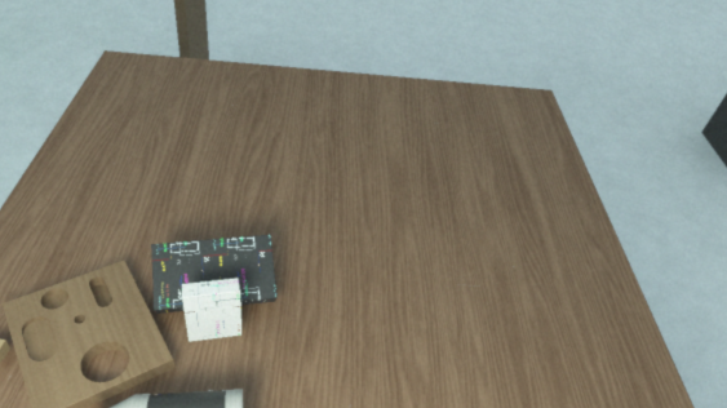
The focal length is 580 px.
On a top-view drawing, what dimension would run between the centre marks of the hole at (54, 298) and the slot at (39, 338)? ~5 cm.
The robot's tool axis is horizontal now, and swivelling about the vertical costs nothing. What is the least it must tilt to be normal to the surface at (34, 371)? ~90 degrees.
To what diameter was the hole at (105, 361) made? ~5 cm.
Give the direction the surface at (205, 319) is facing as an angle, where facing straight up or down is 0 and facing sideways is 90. ~90 degrees.
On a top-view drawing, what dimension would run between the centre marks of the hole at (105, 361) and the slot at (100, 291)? ~9 cm.
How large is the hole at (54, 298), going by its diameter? ~3 cm.
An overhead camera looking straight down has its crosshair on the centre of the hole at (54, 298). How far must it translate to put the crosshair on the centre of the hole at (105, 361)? ~10 cm.
